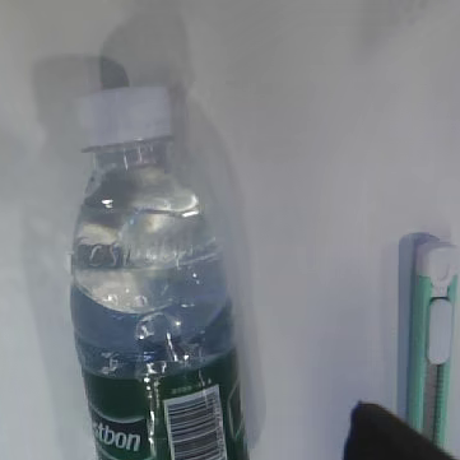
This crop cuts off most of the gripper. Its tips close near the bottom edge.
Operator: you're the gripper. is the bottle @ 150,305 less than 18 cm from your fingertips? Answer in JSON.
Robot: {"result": true}
